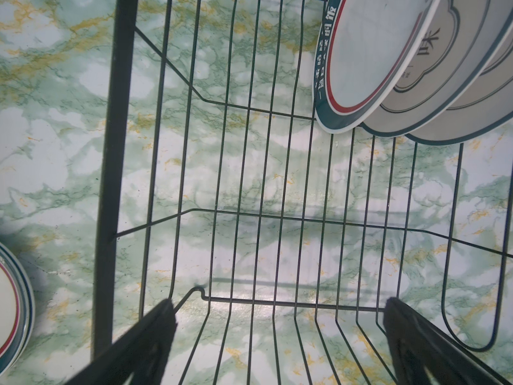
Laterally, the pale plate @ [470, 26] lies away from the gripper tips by 140 millimeters to the right.
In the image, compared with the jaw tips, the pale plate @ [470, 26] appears higher.
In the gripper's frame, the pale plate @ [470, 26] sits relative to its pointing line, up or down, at 117 millimeters up.
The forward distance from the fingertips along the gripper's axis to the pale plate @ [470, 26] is 126 millimeters.
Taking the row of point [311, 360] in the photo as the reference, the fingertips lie above it.
